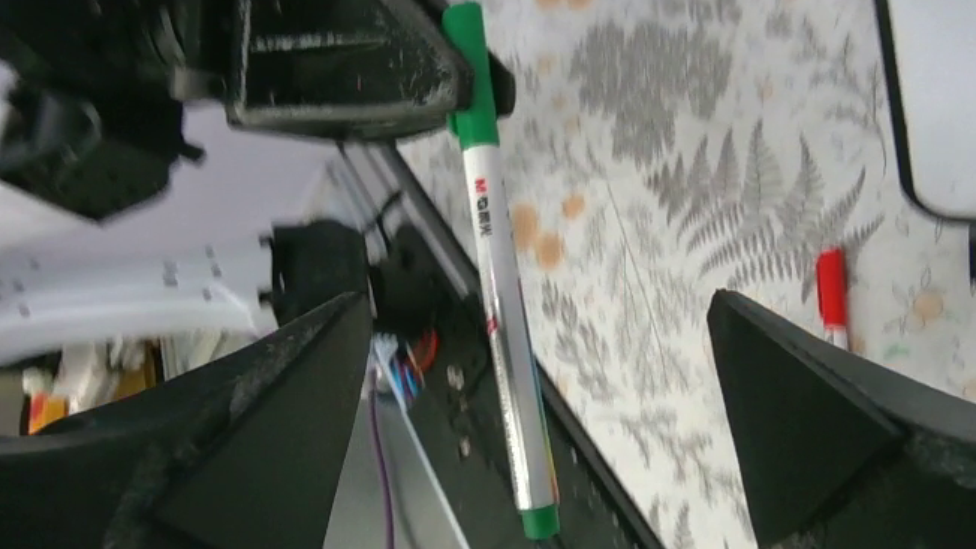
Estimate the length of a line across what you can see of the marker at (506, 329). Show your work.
True span: about 13.9 cm
Opposite edges: (455, 5), (539, 539)
Span in pixels = sqrt((539 - 455)^2 + (539 - 5)^2) = 541 px
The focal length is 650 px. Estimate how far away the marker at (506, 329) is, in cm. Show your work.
Depth = focal length * true span / span in pixels = 650 * 13.9 / 541 = 16.7 cm
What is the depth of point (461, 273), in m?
0.56
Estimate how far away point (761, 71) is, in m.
0.40
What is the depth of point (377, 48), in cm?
18.9
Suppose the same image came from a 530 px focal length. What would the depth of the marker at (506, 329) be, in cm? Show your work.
Depth = focal length * true span / span in pixels = 530 * 13.9 / 541 = 13.6 cm
